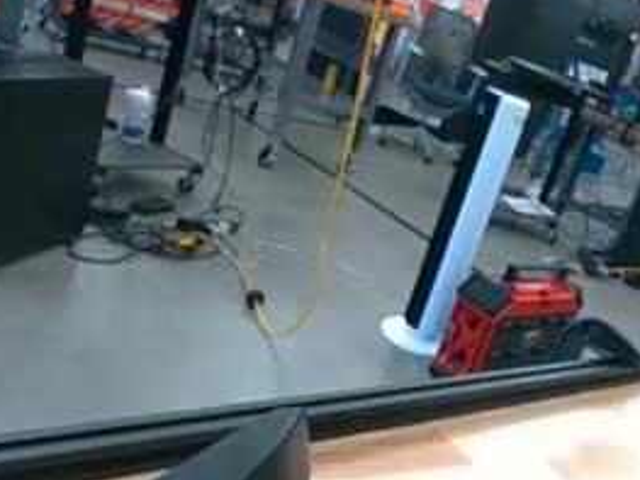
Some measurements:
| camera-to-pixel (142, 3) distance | 4.40 metres |
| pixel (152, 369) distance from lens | 2.09 metres |
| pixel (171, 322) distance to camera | 2.35 metres |
